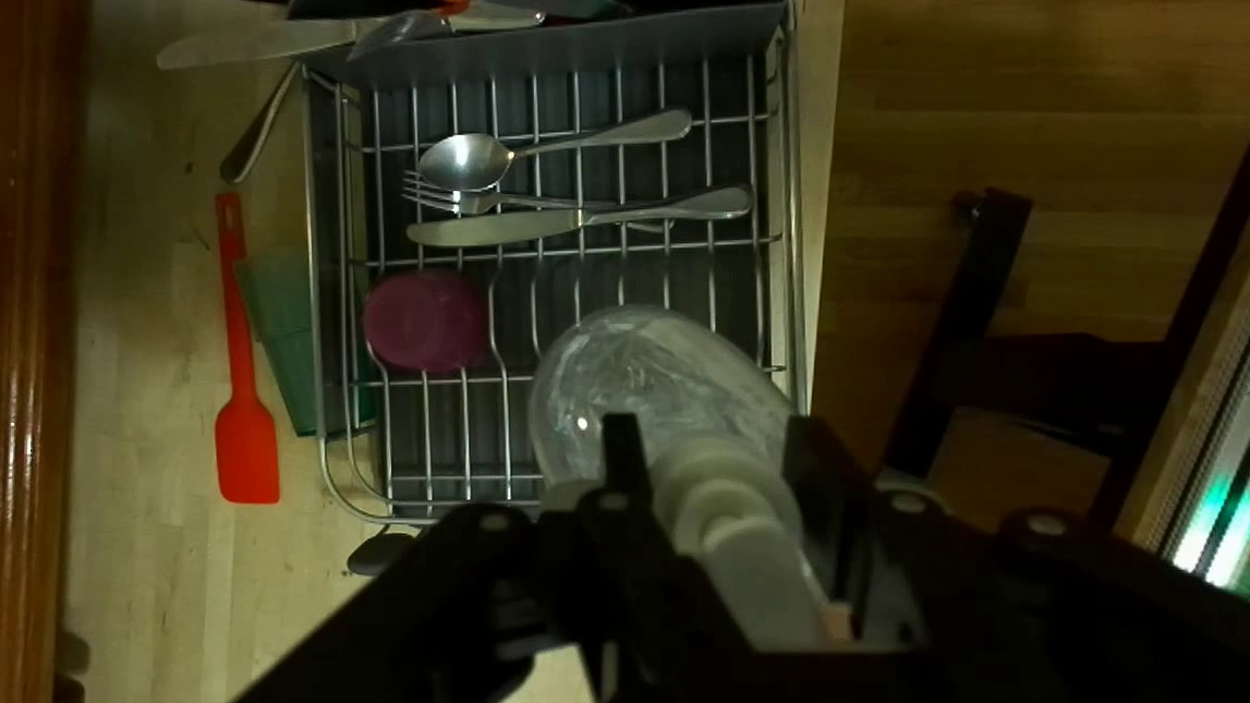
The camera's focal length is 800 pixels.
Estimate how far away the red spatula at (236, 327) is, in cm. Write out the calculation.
Actual size ~ 25.9 cm
Edge pixels: (226, 194), (250, 502)
Apparent size = sqrt((250 - 226)**2 + (502 - 194)**2) = 309 px
Depth = focal length * actual size / apparent size = 800 * 25.9 / 309 = 67.1 cm
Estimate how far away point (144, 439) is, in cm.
69.0
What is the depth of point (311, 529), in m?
0.67
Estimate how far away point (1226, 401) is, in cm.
55.1
